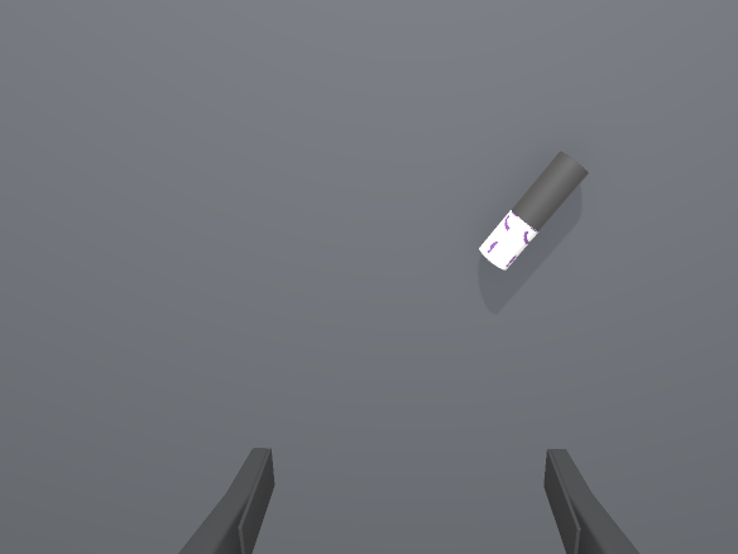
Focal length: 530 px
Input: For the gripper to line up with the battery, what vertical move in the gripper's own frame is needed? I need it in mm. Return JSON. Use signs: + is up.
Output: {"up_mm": 48}
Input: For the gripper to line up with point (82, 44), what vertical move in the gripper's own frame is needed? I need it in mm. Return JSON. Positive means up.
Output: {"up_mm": 127}
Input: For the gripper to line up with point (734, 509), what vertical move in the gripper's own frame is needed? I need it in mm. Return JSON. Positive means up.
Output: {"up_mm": -159}
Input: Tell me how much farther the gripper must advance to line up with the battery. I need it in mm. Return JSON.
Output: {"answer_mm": 129}
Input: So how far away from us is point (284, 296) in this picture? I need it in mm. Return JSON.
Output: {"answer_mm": 302}
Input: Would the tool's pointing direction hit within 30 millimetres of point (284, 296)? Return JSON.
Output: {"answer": false}
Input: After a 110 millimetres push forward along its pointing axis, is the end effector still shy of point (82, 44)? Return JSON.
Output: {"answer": true}
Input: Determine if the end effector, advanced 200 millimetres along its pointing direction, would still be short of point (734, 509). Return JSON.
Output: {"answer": false}
